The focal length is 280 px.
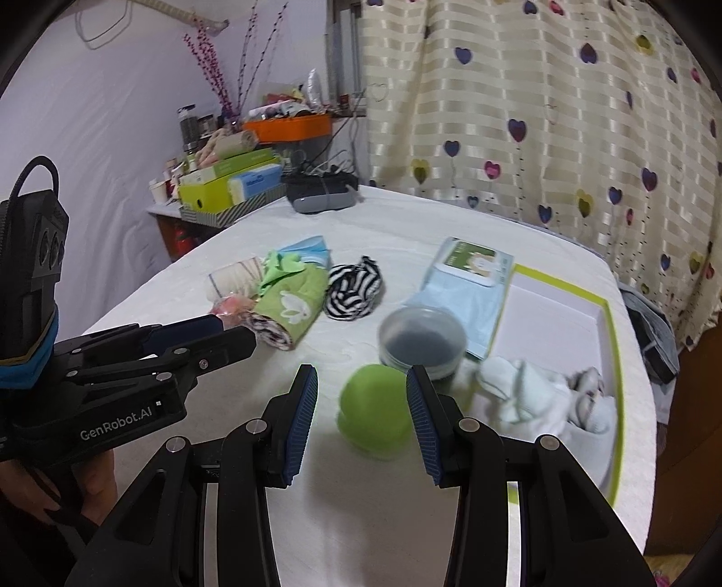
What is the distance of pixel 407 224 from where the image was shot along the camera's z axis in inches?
19.41

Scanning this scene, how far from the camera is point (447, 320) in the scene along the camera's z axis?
218 millimetres

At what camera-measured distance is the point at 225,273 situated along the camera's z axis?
311 millimetres

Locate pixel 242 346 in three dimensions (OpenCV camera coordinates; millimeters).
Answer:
(-65, 24, 145)

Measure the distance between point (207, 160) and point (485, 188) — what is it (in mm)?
943

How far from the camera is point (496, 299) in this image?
235 mm

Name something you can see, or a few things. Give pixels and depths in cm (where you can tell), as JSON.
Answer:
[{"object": "white bedspread", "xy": [361, 235], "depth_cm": 46.3}, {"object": "lime-rimmed tray", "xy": [611, 342]}, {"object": "blurred green ball", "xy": [374, 411], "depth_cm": 16.2}]

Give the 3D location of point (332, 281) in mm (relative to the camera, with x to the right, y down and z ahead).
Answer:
(-30, -23, 306)

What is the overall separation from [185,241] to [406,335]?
3.753 feet

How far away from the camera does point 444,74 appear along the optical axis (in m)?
0.496

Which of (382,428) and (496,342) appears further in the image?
(496,342)

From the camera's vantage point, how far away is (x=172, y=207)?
802 millimetres

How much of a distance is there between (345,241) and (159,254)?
105.8 centimetres

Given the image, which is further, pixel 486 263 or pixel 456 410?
pixel 486 263

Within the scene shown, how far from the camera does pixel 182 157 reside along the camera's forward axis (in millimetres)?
883

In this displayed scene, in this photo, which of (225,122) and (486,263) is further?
(225,122)

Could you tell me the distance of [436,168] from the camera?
664 mm

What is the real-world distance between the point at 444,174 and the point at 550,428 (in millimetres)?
695
